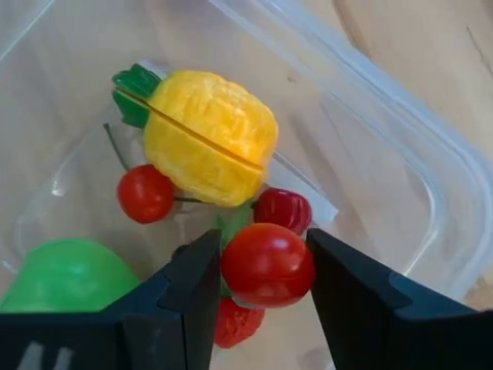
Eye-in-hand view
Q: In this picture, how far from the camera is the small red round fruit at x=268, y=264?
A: 8.7 centimetres.
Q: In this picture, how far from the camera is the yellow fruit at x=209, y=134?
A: 12.0 centimetres.
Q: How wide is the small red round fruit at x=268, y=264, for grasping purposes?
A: I'd say 2.5 centimetres.
